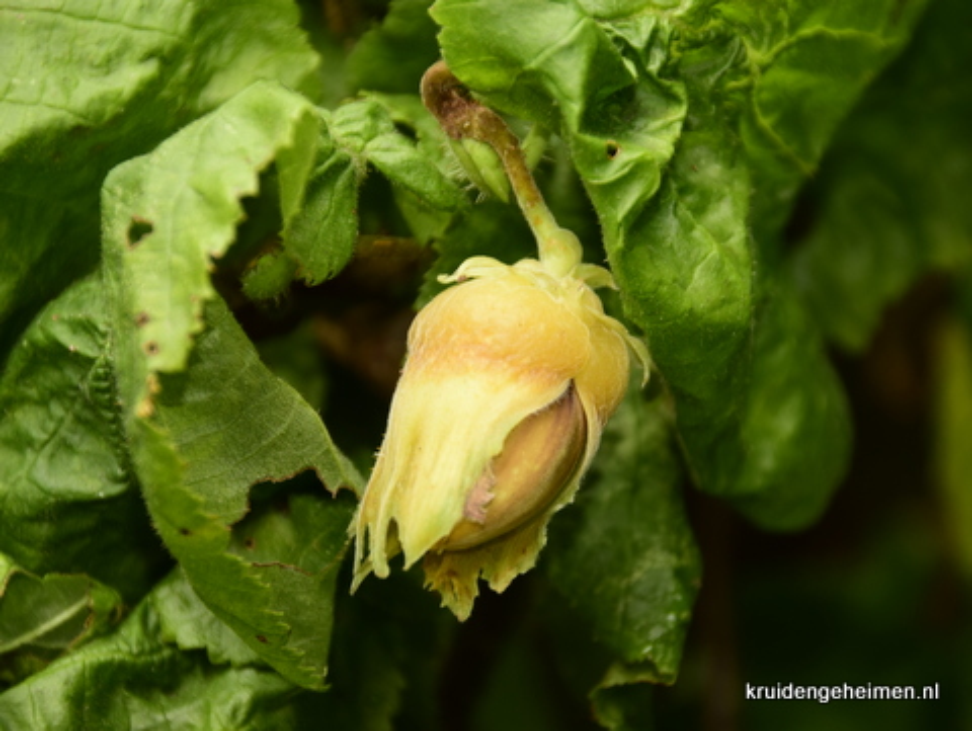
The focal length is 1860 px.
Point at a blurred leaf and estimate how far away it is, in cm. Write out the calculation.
Pixel: (628, 555)
Edges: (616, 725), (636, 393)
Span in pixels = √((636 - 616)² + (725 - 393)²) = 333 px
Actual span ≈ 3.2 cm
Depth = focal length × actual span / span in pixels = 1860 × 3.2 / 333 = 17.9 cm
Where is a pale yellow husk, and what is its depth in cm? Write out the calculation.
Pixel: (478, 408)
Edges: (385, 574), (584, 266)
Span in pixels = √((584 - 385)² + (574 - 266)²) = 367 px
Actual span ≈ 2.9 cm
Depth = focal length × actual span / span in pixels = 1860 × 2.9 / 367 = 14.7 cm
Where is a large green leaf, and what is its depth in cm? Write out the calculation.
Pixel: (221, 387)
Edges: (177, 136), (286, 675)
Span in pixels = √((286 - 177)² + (675 - 136)²) = 550 px
Actual span ≈ 4.4 cm
Depth = focal length × actual span / span in pixels = 1860 × 4.4 / 550 = 14.9 cm
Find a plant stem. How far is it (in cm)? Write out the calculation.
Pixel: (509, 154)
Edges: (432, 67), (576, 264)
Span in pixels = √((576 - 432)² + (264 - 67)²) = 244 px
Actual span ≈ 2.1 cm
Depth = focal length × actual span / span in pixels = 1860 × 2.1 / 244 = 16.0 cm
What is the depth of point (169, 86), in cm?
16.7
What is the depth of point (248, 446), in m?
0.15
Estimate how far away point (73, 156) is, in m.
0.16
